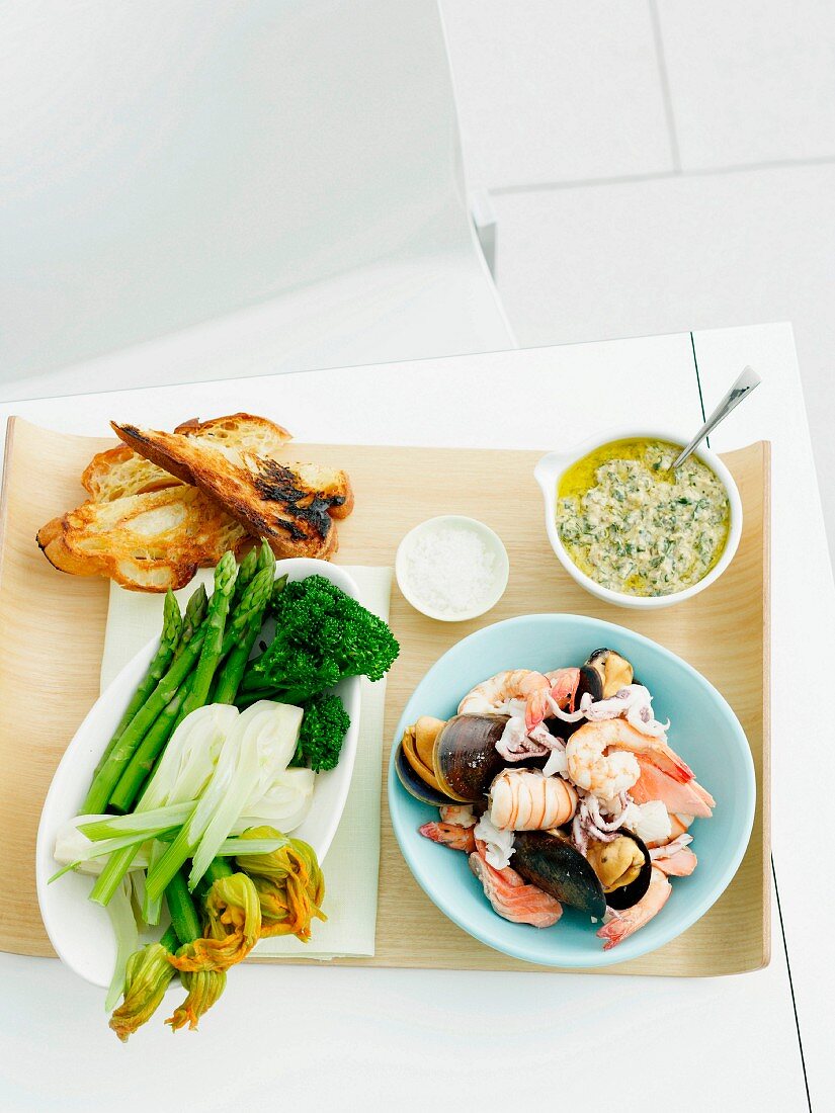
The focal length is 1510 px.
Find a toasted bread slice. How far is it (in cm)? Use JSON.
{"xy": [254, 489], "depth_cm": 93.6}
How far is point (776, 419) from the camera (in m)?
1.017
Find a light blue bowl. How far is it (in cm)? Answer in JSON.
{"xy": [686, 735], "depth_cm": 90.0}
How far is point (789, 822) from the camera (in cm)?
94.7
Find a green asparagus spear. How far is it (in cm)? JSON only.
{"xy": [182, 694], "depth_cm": 88.4}
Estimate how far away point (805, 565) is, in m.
0.990
